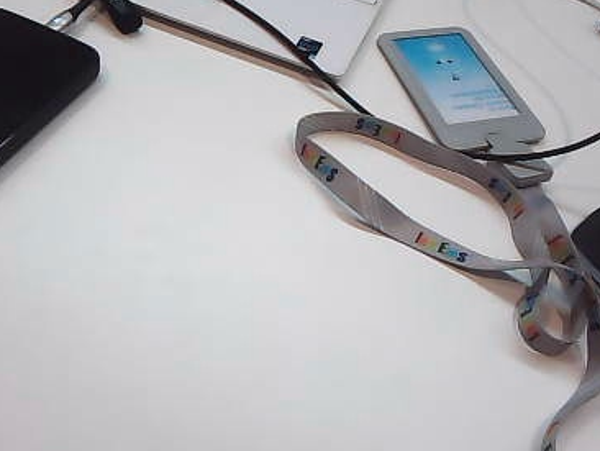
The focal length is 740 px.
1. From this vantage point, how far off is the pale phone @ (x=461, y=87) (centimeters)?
45.4cm.
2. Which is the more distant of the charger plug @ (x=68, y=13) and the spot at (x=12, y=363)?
The charger plug @ (x=68, y=13).
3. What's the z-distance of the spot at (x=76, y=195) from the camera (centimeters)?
36.0cm.
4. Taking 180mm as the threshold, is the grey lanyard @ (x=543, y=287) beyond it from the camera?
Yep.
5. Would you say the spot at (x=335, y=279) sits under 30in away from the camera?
Yep.
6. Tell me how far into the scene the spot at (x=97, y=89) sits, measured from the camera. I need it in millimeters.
410mm.
